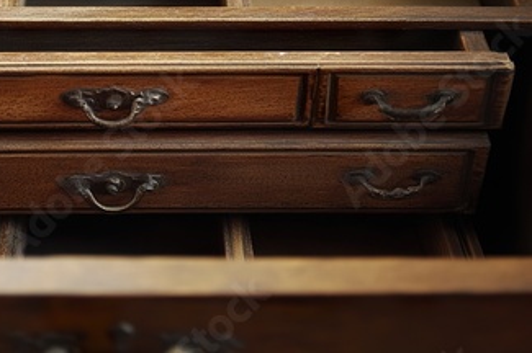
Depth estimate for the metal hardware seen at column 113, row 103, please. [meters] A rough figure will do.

~1.7 metres

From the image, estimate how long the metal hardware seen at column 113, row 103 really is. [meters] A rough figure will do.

~0.1 metres

